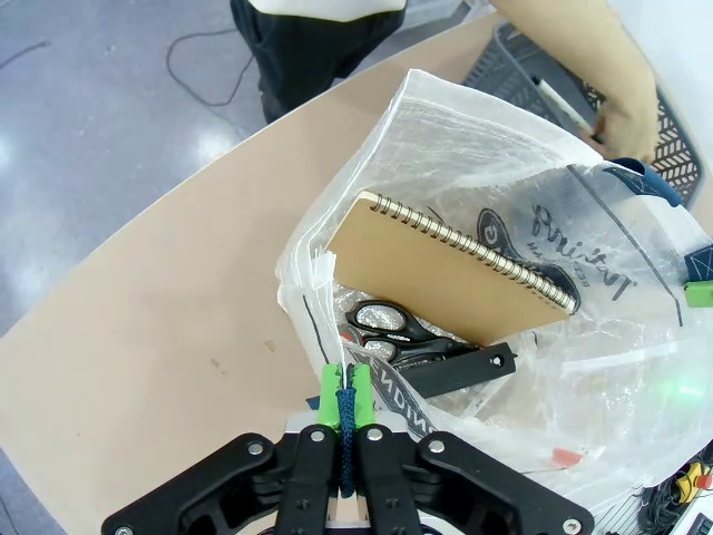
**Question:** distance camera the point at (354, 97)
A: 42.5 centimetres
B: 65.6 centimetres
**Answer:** A

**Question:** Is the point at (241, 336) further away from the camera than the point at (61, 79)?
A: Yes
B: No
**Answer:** B

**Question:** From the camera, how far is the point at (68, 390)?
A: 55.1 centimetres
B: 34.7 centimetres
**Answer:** B

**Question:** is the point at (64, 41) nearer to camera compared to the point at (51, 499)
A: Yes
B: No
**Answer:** B

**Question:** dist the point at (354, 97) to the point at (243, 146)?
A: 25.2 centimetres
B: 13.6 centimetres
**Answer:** B

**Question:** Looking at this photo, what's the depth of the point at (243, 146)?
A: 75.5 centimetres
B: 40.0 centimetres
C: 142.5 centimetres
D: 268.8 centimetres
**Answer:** B

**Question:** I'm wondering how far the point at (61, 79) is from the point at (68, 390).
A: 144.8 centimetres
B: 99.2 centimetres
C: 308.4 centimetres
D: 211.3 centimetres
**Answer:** A

